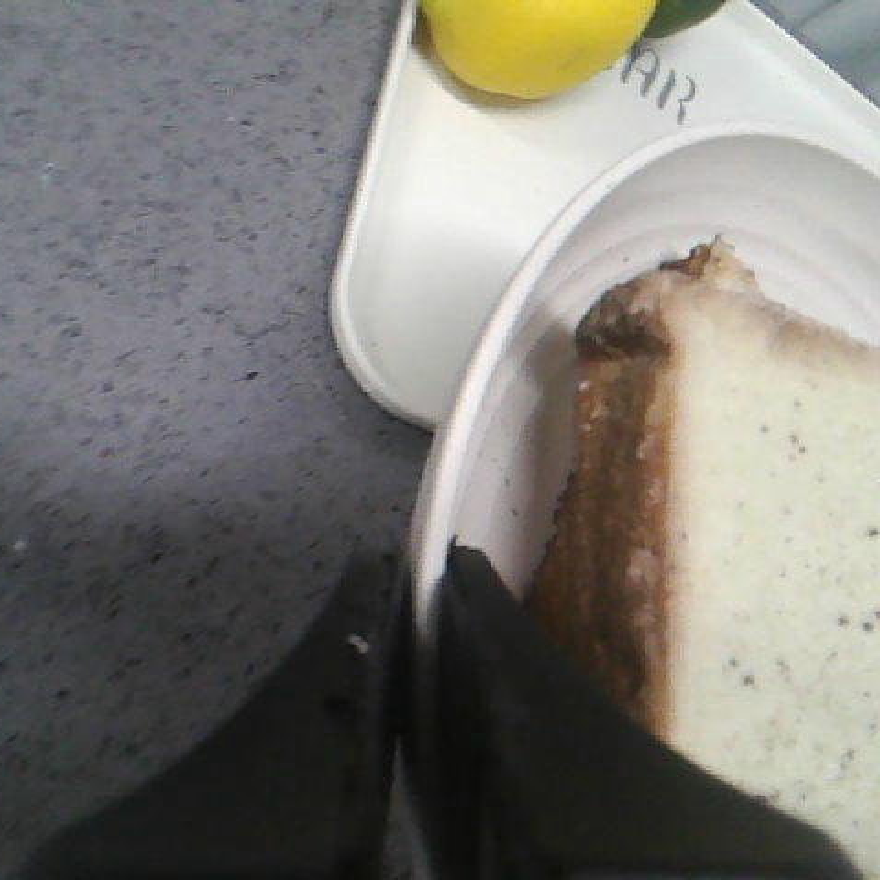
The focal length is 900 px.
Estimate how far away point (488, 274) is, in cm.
29.7
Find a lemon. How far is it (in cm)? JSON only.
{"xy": [508, 46], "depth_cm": 28.2}
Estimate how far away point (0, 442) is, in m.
0.20
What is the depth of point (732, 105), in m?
0.41
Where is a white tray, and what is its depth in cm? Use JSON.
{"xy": [468, 173], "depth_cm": 30.6}
